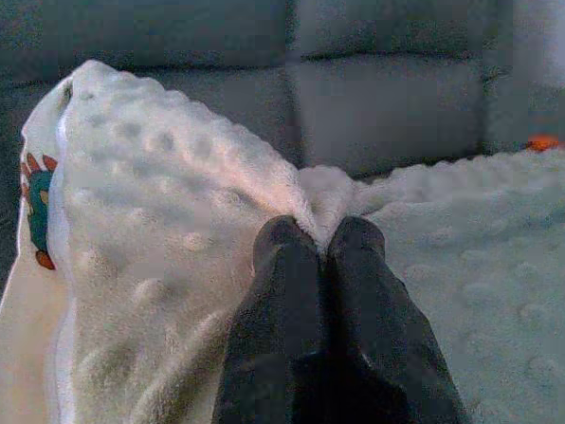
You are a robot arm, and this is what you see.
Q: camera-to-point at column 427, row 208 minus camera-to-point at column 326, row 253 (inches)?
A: approximately 1.2 in
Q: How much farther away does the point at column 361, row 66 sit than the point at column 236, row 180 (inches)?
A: approximately 29.3 in
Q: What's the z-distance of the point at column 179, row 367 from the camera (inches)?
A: approximately 3.0 in
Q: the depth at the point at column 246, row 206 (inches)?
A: approximately 4.5 in
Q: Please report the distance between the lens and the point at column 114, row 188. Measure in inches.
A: approximately 4.9 in
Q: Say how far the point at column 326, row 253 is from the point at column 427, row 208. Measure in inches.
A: approximately 1.8 in
